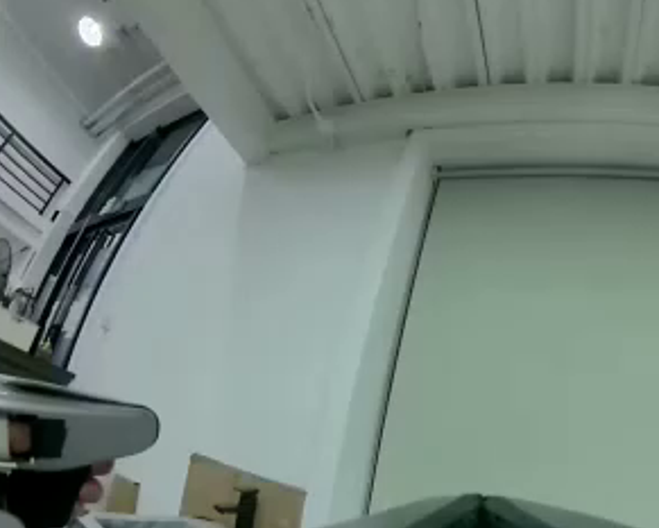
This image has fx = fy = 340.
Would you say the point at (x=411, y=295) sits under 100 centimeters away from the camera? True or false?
false
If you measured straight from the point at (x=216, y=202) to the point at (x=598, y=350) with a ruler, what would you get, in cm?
roughly 235.8 centimeters
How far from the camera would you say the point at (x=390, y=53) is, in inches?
roughly 67.4 inches
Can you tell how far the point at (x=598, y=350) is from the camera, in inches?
roughly 35.0 inches
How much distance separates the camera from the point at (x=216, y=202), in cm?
roughly 243.2 centimeters
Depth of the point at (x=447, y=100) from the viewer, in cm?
roughly 168.6 centimeters
